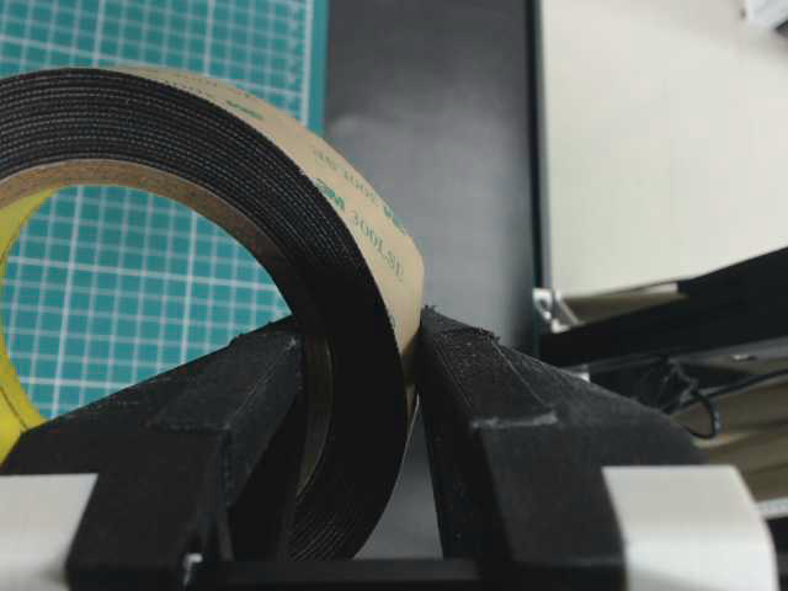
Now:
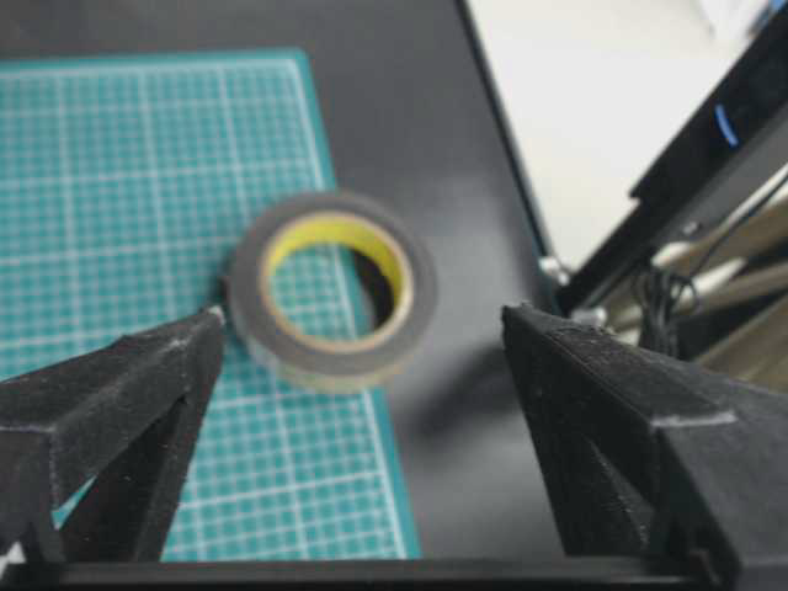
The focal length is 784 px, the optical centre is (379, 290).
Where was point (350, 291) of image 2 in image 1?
hidden
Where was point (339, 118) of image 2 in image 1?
[342, 48]
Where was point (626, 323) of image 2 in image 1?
hidden
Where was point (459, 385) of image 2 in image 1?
hidden
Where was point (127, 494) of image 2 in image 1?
on the gripper
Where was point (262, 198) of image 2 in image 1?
hidden
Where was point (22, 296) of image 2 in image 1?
out of view
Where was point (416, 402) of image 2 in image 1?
hidden
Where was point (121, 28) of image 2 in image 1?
out of view
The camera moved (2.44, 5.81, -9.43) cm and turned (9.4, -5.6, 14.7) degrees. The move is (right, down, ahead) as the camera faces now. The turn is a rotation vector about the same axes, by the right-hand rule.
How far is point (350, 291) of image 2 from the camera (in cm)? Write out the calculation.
Same point in image 1: hidden, so can't triangulate
Estimated depth ≈ 45.2 cm
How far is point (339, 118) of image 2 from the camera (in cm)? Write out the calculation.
Same point in image 1: (342, 48)
Lens distortion: small
Corrected for the turn = (342, 48) rotated by (-9.4, 5.6, -14.7) degrees = (376, 189)
Disparity in y = 189 - 118 = 71 px
Pixels from centre = 189 - 290 = -101 px
Depth = (focal length · move down - pixels from centre · move ahead) / disparity = (784 · 5.81 - (-101) · (-9.43)) / 71 = (4555.04 - 952.43) / 71 = 3602.61 / 71 = 50.7 cm
